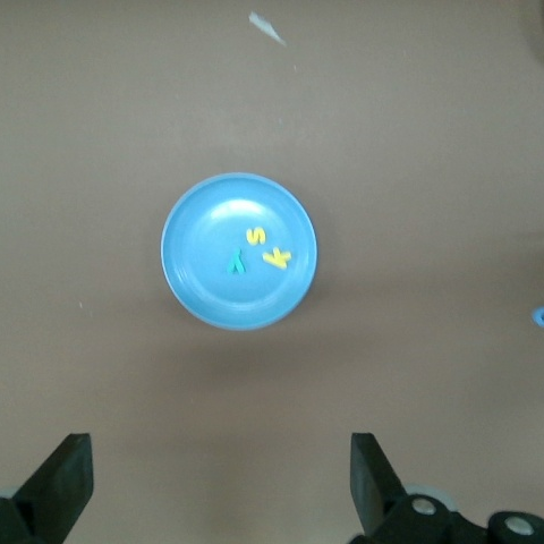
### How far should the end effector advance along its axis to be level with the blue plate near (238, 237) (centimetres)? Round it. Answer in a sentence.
The forward distance from the fingertips along the tool axis to the blue plate near (238, 237) is 41 cm.

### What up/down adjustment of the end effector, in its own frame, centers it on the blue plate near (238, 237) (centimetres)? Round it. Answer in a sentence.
For the arm to point straight at the blue plate near (238, 237), its up/down shift in the gripper's own frame is 8 cm up.

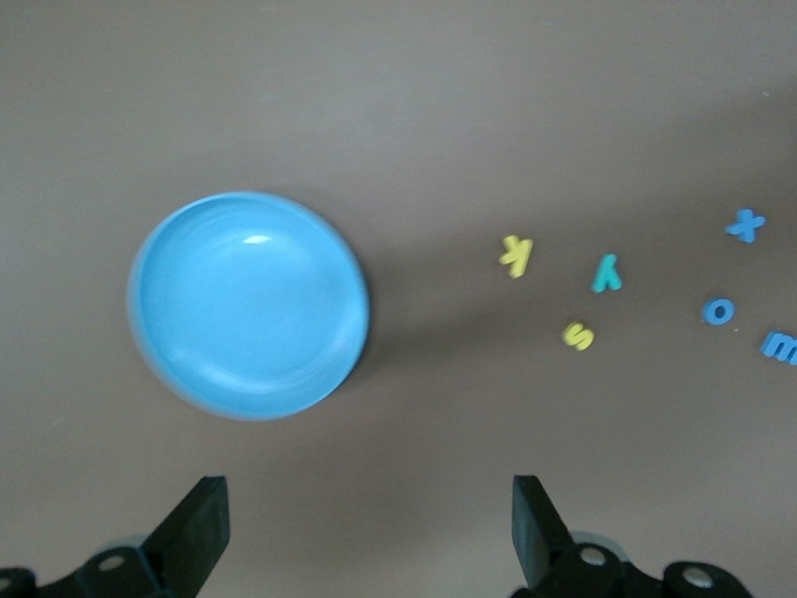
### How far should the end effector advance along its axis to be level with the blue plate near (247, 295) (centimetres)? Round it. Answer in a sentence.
The forward distance from the fingertips along the tool axis to the blue plate near (247, 295) is 26 cm.

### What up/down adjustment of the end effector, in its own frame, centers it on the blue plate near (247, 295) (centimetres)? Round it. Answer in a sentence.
For the arm to point straight at the blue plate near (247, 295), its up/down shift in the gripper's own frame is 5 cm up.

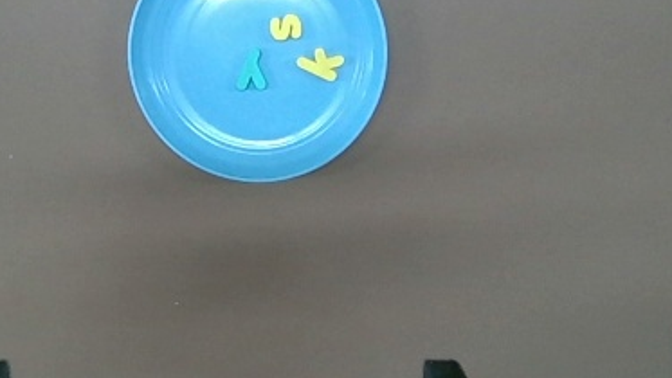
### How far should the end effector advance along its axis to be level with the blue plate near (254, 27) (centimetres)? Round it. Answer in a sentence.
The forward distance from the fingertips along the tool axis to the blue plate near (254, 27) is 39 cm.

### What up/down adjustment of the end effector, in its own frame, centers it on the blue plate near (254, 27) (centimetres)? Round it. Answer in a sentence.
For the arm to point straight at the blue plate near (254, 27), its up/down shift in the gripper's own frame is 9 cm up.

